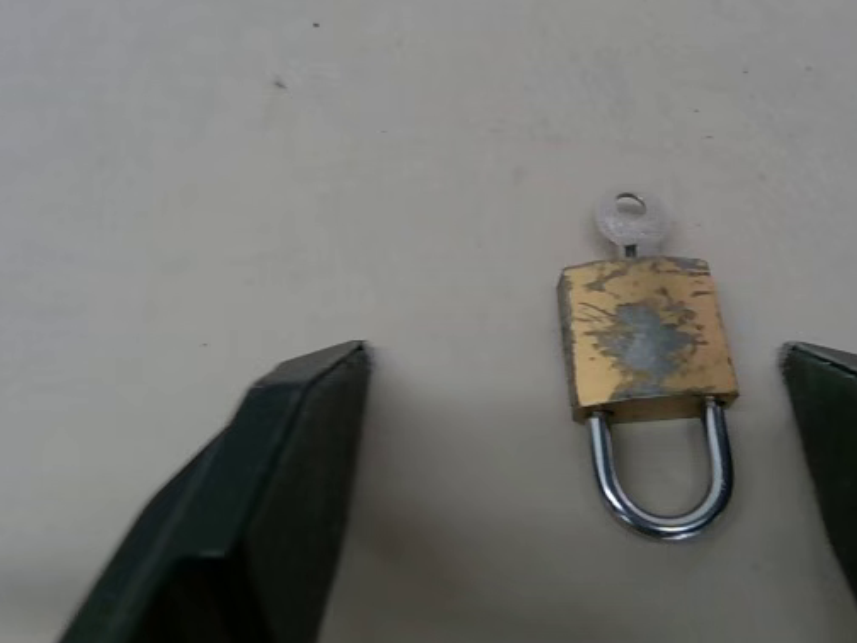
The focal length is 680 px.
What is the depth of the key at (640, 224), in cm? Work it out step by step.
Actual size ≈ 1.2 cm
Edges: (597, 221), (666, 227)
Size in the image = √((666 - 597)² + (227 - 221)²) = 69 px
Depth = focal length · actual size / size in the image = 680 · 1.2 / 69 = 11.8 cm
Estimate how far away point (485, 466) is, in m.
0.099
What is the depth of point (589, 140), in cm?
12.6
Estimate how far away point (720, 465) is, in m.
0.097
